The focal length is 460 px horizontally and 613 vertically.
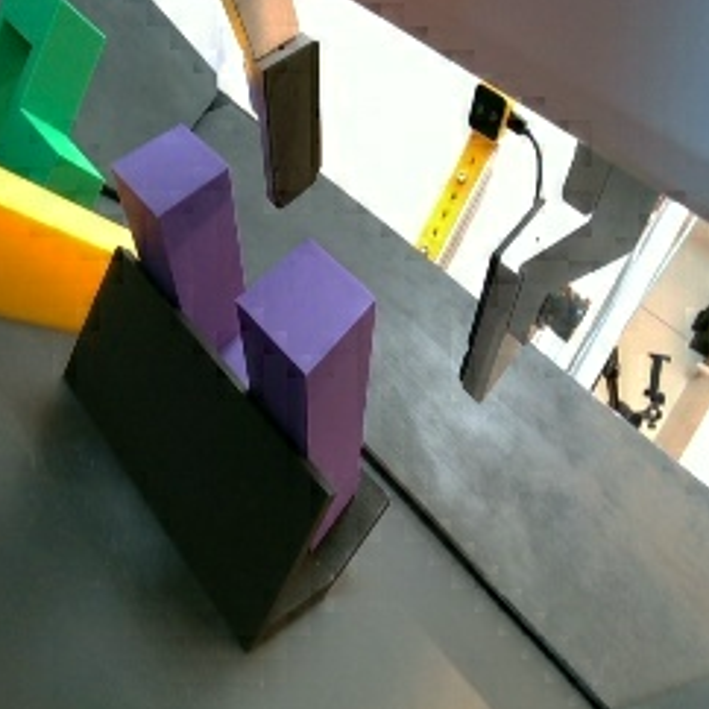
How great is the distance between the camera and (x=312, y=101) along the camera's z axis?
14.8cm

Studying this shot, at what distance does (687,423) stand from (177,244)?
484.4cm

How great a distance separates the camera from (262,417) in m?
0.152

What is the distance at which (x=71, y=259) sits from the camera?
20.5 cm

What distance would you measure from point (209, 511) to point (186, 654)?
0.118ft

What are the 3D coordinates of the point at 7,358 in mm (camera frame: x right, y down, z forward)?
(-135, 1, 174)

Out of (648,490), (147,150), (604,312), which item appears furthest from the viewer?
(604,312)

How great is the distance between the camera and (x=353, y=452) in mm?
184

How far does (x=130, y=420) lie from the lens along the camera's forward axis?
0.571 feet

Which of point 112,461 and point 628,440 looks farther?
point 628,440

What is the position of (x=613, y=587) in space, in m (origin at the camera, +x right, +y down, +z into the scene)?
(0.197, 0.133, 0.347)

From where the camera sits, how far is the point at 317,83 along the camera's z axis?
14.7 cm

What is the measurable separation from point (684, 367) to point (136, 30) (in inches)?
216.33

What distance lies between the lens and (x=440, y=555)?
335 millimetres

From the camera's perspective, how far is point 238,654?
14.3 centimetres

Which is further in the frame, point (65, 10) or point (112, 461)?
point (65, 10)

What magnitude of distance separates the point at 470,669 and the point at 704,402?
496.6 centimetres

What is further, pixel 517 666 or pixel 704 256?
pixel 704 256

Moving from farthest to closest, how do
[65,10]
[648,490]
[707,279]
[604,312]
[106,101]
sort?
1. [707,279]
2. [604,312]
3. [106,101]
4. [648,490]
5. [65,10]

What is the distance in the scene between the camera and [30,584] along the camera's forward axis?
115 mm

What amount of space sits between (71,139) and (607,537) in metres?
0.543

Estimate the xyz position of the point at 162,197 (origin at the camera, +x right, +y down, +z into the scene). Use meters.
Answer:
(-0.065, -0.040, 0.154)

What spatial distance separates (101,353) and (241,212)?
357 mm
